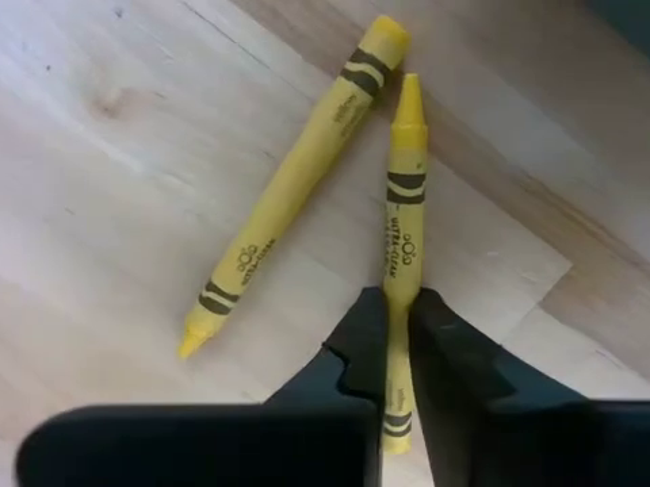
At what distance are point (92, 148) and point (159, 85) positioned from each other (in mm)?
21

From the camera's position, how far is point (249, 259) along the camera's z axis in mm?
103

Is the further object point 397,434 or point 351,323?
point 397,434

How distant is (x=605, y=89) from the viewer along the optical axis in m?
0.087

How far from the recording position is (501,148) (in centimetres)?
9.3

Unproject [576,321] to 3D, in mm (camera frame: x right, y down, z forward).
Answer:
(62, 19, 104)

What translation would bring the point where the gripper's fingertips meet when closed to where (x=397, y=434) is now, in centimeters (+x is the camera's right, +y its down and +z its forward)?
(-0.2, 3.1, 0.4)

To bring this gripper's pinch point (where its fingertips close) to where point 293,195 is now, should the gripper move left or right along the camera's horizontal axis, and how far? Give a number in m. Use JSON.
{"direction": "left", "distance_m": 0.027}

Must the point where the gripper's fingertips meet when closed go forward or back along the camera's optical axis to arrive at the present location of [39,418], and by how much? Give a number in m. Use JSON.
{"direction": "forward", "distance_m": 0.019}

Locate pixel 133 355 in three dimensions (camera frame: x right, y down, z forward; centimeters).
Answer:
(-4.9, 2.9, 11.8)

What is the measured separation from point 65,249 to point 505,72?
10.8 cm

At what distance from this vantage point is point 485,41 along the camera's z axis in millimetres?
87

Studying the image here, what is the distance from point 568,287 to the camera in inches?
3.98

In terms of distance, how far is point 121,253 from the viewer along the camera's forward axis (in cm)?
10.9

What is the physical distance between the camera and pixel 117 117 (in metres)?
0.099

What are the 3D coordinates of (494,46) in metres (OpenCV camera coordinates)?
(0.035, -0.040, 0.087)

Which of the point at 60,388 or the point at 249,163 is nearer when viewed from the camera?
the point at 249,163

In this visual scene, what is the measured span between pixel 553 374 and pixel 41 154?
0.437 feet

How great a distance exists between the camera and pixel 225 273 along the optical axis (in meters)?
0.104

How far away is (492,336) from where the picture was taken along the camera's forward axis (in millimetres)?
107

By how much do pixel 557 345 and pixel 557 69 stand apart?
0.066 meters

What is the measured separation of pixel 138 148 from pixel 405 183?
0.194 ft

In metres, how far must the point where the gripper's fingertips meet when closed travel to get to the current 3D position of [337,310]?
0.017

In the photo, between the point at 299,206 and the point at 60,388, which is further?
the point at 60,388
